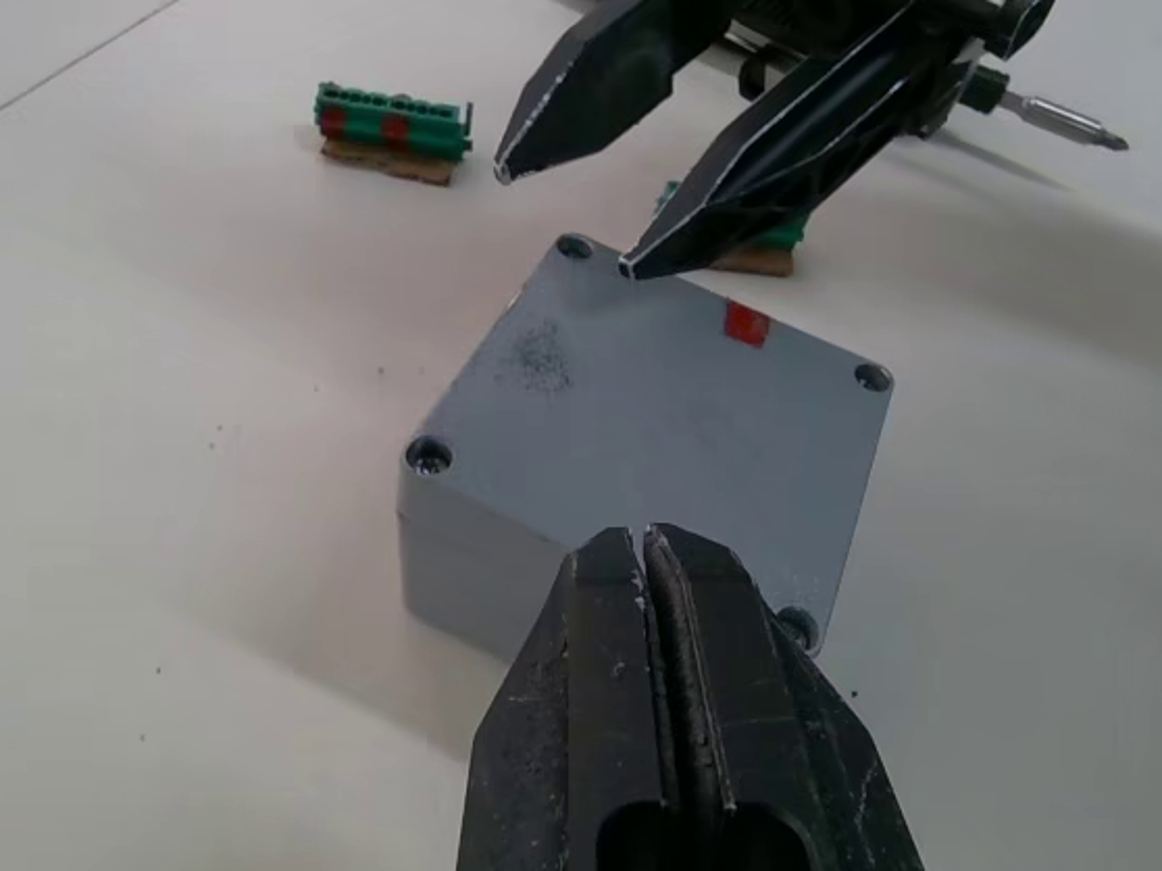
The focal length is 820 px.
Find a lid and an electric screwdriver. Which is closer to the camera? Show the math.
Lid: pixel (677, 407), depth ≈ 14.9 cm
Electric screwdriver: pixel (1063, 123), depth ≈ 32.2 cm
Depths: 14.9 < 32.2
Answer: lid
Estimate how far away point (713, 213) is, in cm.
15.2
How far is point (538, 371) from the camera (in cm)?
14.8
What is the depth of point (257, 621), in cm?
17.0
